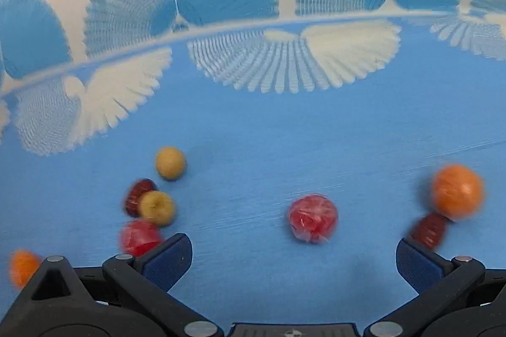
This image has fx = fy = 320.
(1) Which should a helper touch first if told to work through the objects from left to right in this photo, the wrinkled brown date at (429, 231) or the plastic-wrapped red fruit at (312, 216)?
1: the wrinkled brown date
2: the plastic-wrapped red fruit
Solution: 2
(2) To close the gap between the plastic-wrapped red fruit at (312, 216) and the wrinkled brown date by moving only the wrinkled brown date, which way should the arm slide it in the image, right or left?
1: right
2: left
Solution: 2
